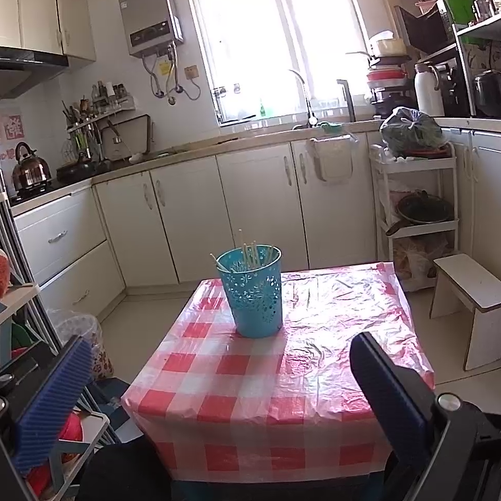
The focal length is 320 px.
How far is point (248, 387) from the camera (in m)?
0.501
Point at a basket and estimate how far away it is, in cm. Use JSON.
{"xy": [254, 294], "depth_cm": 58.8}
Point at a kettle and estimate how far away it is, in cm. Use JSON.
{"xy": [30, 172], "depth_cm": 152.3}
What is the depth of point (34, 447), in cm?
6.5
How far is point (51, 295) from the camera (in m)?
1.329
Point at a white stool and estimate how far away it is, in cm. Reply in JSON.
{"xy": [464, 282], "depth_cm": 85.2}
